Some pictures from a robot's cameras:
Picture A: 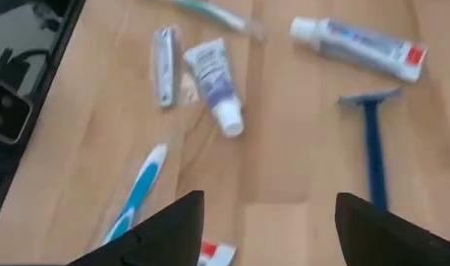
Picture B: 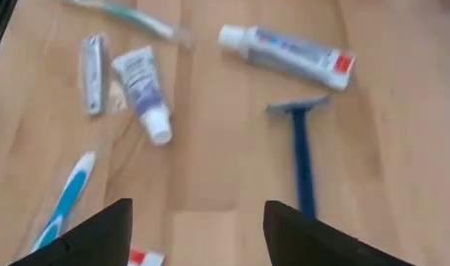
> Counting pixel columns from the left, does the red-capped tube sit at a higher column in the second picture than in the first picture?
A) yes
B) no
B)
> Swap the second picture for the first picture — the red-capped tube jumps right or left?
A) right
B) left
A)
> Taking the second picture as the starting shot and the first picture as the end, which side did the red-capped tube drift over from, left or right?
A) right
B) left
B)
